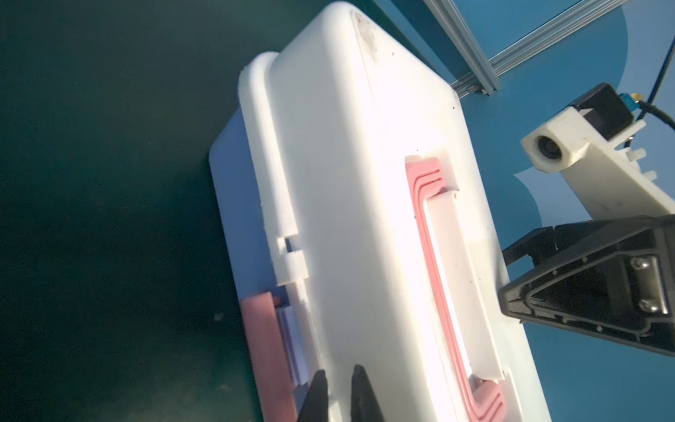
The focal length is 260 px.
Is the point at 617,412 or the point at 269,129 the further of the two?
the point at 617,412

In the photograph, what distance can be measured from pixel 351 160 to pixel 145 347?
13.4 centimetres

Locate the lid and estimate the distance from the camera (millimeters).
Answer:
[356,196], 94 millimeters

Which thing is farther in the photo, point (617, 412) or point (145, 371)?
point (617, 412)

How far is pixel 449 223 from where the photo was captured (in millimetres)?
138

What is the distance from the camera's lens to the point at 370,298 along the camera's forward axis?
0.094 m

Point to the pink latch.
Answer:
(267,358)

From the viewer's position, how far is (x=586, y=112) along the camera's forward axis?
0.158m

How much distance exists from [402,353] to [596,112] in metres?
0.180

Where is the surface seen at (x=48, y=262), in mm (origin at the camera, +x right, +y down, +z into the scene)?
(-126, 21, 116)

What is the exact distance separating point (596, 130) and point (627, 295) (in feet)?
0.287

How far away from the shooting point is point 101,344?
0.120 meters

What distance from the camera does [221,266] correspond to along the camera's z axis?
0.166 metres

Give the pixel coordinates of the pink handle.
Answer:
[428,252]

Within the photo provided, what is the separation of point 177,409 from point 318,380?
0.104 m

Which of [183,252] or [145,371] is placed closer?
[145,371]

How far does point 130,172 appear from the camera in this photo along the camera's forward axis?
145 millimetres

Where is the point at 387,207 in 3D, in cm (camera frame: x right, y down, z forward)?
(1.8, -0.1, 9.2)

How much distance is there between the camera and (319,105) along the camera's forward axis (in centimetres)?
10.3

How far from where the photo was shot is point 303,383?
11.0cm
